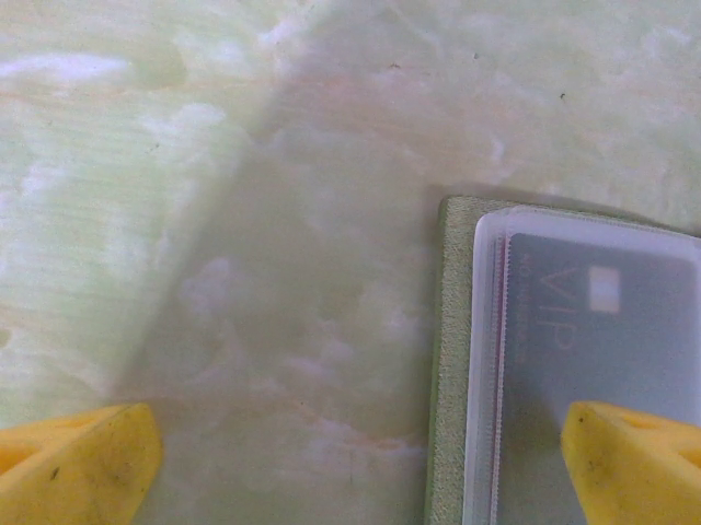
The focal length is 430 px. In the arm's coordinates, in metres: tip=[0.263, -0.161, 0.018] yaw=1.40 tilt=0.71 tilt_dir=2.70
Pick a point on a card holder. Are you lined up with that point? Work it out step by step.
Card holder: pixel (447, 361)
Spot straight below the gripper: (348, 391)
Gap right in the picture ~ 0.022 m
Gap up in the picture ~ 0.008 m
Picture right, in the arm's axes = (cos(yaw), sin(yaw)) = (cos(1.40), sin(1.40)) = (0.170, 0.985)
Picture up, in the arm's axes = (-sin(yaw), cos(yaw)) = (-0.985, 0.170)
Move = gap right * picture right + gap up * picture up = 0.022 * (0.170, 0.985) + 0.008 * (-0.985, 0.170) = (-0.004, 0.023) m
Goal = tip + move = (0.263, -0.161) + (-0.004, 0.023) = (0.259, -0.138) m
Length of the move = sqrt((-0.004)**2 + 0.023**2) = 0.023 m
Lined up (within 0.02 m)? 0.023 >= 0.02, so no
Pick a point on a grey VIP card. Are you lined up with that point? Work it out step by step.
Grey VIP card: pixel (613, 328)
Spot straight below the gripper: (348, 391)
Gap right in the picture ~ 0.062 m
Gap up in the picture ~ 0.016 m
Picture right, in the arm's axes = (cos(yaw), sin(yaw)) = (cos(1.40), sin(1.40)) = (0.170, 0.985)
Picture up, in the arm's axes = (-sin(yaw), cos(yaw)) = (-0.985, 0.170)
Move = gap right * picture right + gap up * picture up = 0.062 * (0.170, 0.985) + 0.016 * (-0.985, 0.170) = (-0.005, 0.064) m
Goal = tip + move = (0.263, -0.161) + (-0.005, 0.064) = (0.258, -0.097) m
Length of the move = sqrt((-0.005)**2 + 0.064**2) = 0.064 m
Lined up (within 0.02 m)? 0.064 >= 0.02, so no
